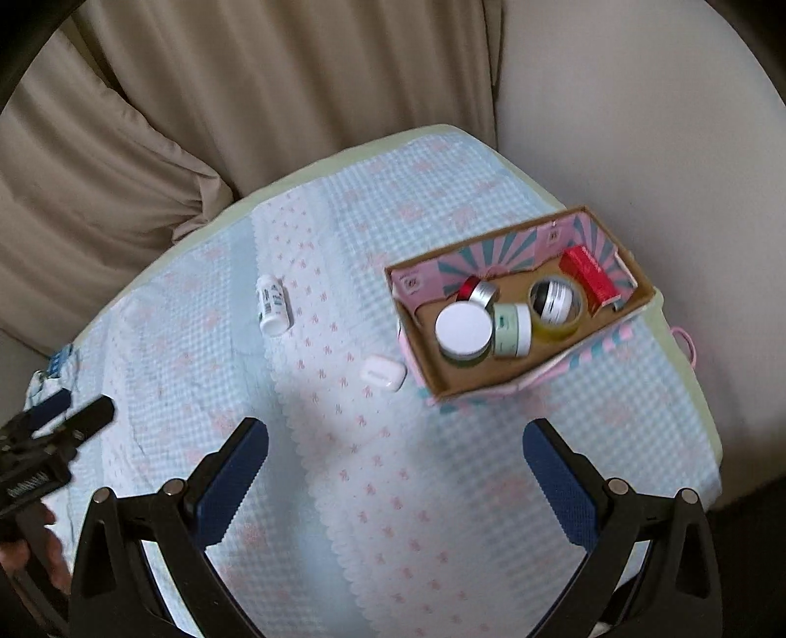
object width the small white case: 1.7 inches
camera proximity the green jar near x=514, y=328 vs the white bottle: the green jar
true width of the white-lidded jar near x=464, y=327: 2.7 inches
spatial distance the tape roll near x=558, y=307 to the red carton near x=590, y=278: 3.1 inches
